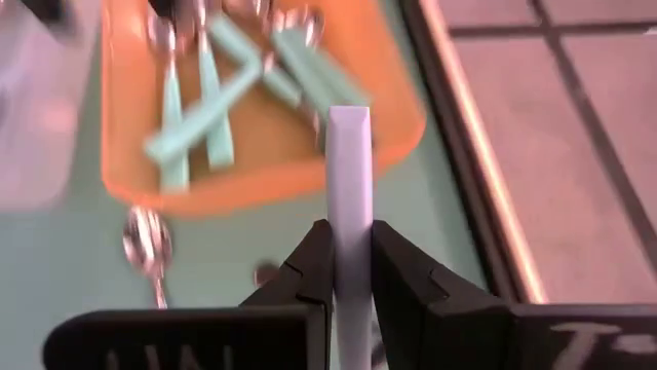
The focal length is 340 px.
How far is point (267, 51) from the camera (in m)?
0.288
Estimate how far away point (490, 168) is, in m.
0.262
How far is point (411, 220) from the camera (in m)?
0.254
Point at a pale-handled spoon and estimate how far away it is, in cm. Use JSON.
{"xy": [147, 237], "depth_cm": 23.5}
